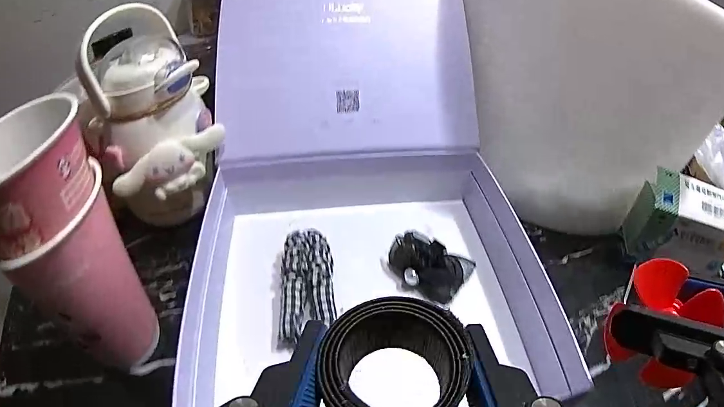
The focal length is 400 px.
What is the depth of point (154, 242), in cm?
31.3
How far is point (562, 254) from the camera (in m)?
0.333
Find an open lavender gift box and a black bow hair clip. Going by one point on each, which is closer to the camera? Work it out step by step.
Open lavender gift box: at (547, 310), depth: about 23.7 cm
Black bow hair clip: at (428, 265), depth: about 28.1 cm
Compare the depths: 23.7 < 28.1
Closer to the camera: open lavender gift box
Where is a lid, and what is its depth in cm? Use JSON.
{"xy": [344, 53], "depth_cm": 31.0}
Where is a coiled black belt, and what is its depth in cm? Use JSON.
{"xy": [397, 375], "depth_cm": 24.4}
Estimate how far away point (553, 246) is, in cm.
33.9
